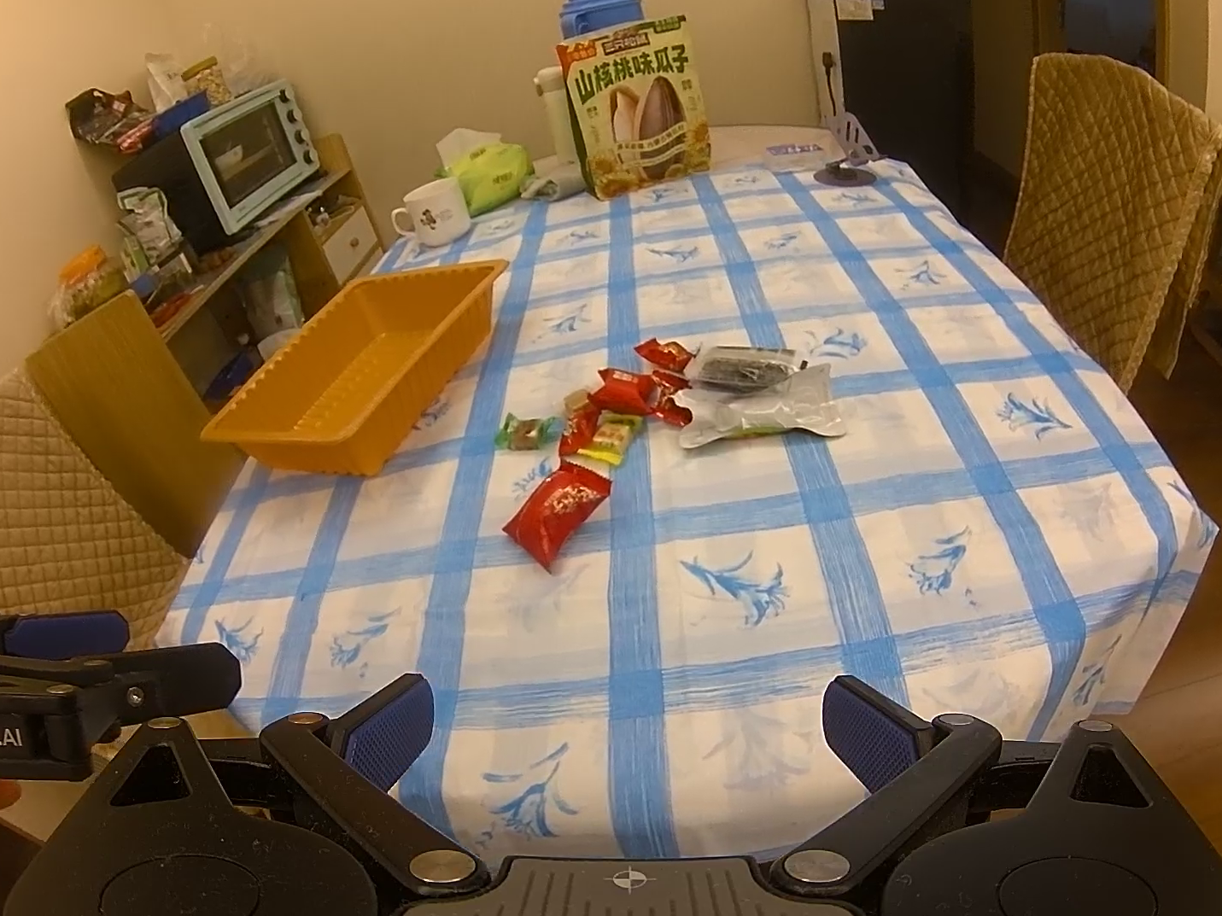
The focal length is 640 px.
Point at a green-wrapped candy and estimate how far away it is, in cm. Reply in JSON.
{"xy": [526, 432], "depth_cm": 46.2}
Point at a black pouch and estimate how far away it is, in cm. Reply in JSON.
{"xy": [751, 368], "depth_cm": 44.7}
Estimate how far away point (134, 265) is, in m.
1.00
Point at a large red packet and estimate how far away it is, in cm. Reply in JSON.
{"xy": [558, 513], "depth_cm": 38.3}
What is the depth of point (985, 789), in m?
0.08
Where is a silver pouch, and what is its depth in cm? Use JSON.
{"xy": [768, 422], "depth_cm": 41.7}
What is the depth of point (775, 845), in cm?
27.6
